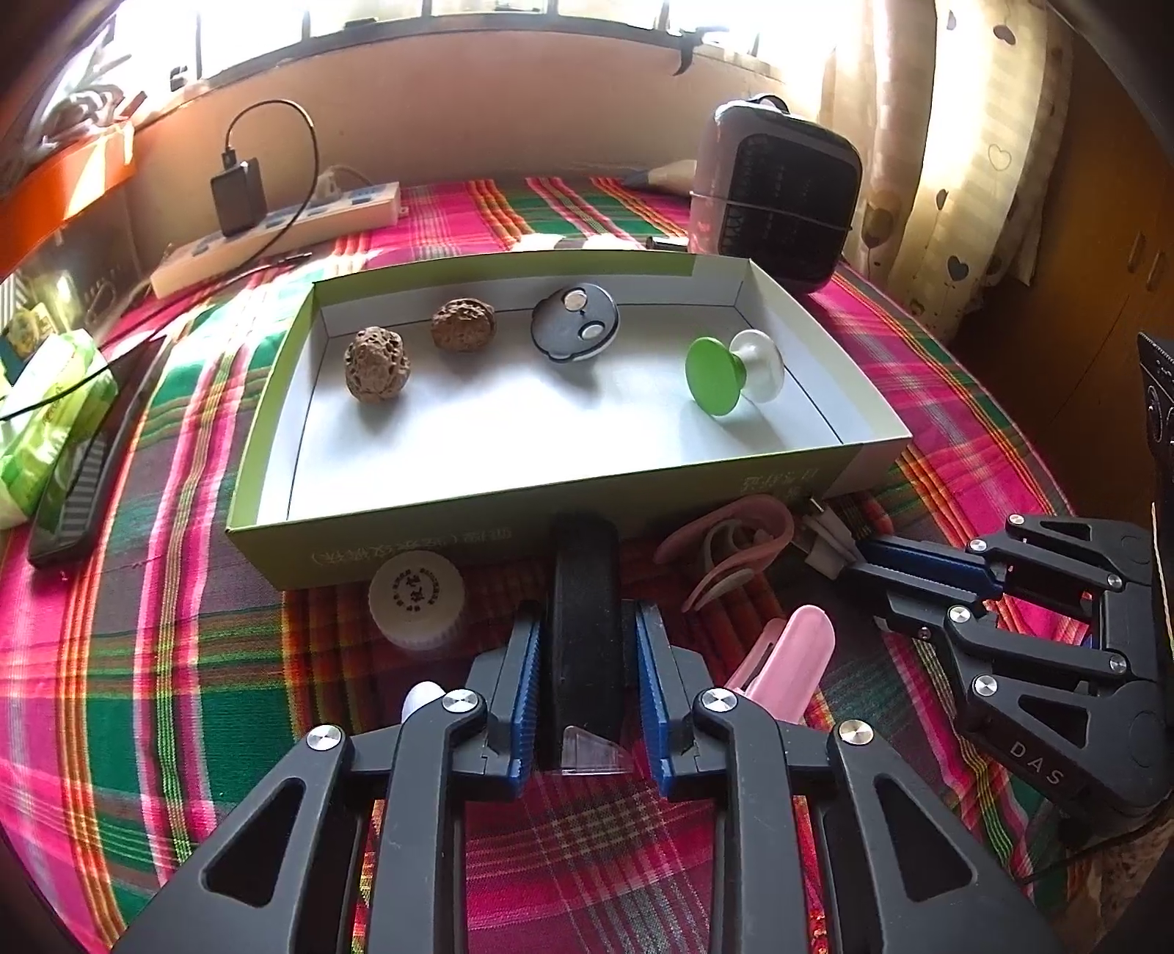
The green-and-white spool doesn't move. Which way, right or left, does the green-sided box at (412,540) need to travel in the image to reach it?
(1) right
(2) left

(1) right

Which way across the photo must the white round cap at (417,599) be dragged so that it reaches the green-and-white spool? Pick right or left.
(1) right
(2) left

(1) right

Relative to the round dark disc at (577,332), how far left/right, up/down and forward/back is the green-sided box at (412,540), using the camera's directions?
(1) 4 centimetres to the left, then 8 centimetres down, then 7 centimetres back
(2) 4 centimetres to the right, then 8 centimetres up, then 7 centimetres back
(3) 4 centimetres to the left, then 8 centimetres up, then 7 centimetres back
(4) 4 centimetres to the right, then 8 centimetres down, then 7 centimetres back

(1) 4 centimetres to the left, then 8 centimetres down, then 7 centimetres back

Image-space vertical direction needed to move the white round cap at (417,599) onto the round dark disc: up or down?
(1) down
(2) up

(2) up

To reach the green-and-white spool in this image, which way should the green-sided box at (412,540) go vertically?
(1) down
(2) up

(2) up

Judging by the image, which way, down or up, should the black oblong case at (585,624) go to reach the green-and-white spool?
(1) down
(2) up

(2) up

